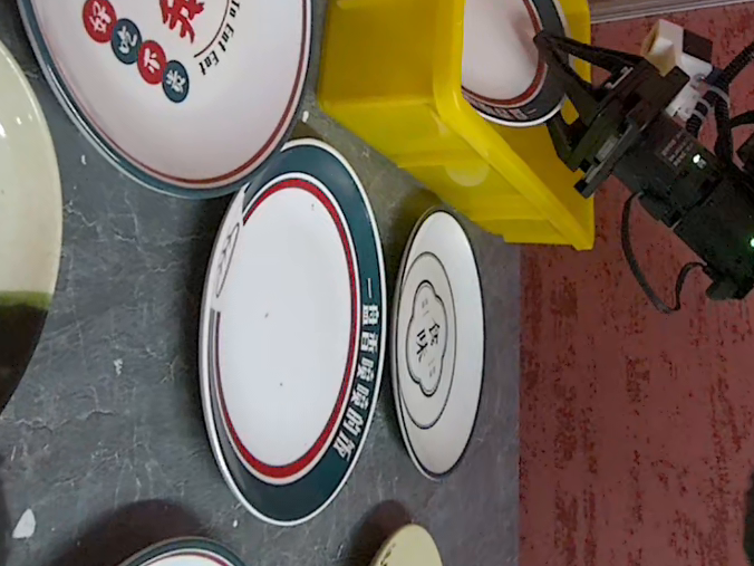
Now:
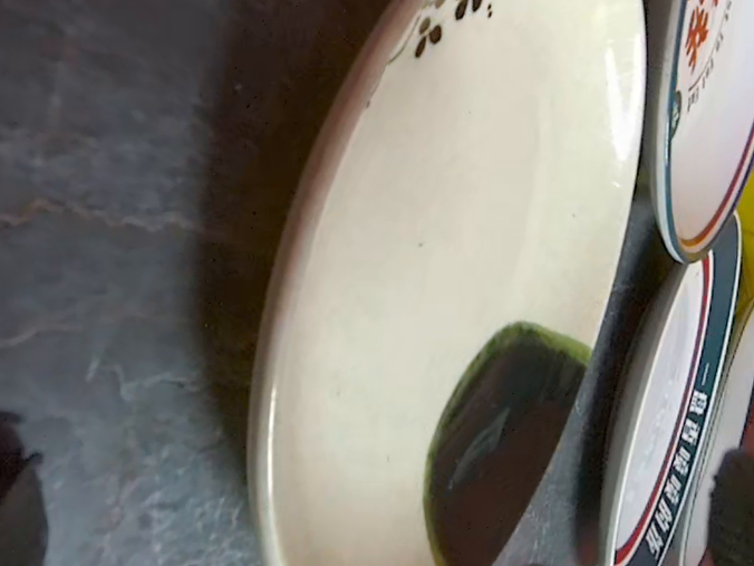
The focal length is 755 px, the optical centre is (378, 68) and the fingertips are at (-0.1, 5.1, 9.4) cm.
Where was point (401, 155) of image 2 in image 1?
out of view
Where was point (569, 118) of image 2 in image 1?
out of view
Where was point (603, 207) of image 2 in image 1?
[30, 176]
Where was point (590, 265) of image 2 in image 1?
[34, 226]
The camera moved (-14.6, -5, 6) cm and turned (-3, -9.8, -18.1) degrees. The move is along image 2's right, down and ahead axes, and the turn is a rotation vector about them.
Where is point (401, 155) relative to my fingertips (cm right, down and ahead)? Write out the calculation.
Same point in image 1: out of view, so can't triangulate
Depth ≈ 14.9 cm
Right of the camera = (x - centre x) × depth / focal length = (401 - 378) × 14.9 / 755 = 0.5 cm
Down from the camera = (y - centre y) × depth / focal length = (155 - 68) × 14.9 / 755 = 1.7 cm
From the fingertips = (right, down, depth) - fingertips = (0.5, 1.7, 14.9) - (-0.1, 5.1, 9.4) = (0.6, -3.4, 5.5) cm
Would the fingertips close on that exact spot? no
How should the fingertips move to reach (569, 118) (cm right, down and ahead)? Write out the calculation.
Same point in image 1: out of view, so can't triangulate
Depth ≈ 20.4 cm
Right of the camera = (x - centre x) × depth / focal length = (569 - 378) × 20.4 / 755 = 5.2 cm
Down from the camera = (y - centre y) × depth / focal length = (118 - 68) × 20.4 / 755 = 1.4 cm
From the fingertips = (right, down, depth) - fingertips = (5.2, 1.4, 20.4) - (-0.1, 5.1, 9.4) = (5.3, -3.7, 11.0) cm
Would the fingertips close on that exact spot? no
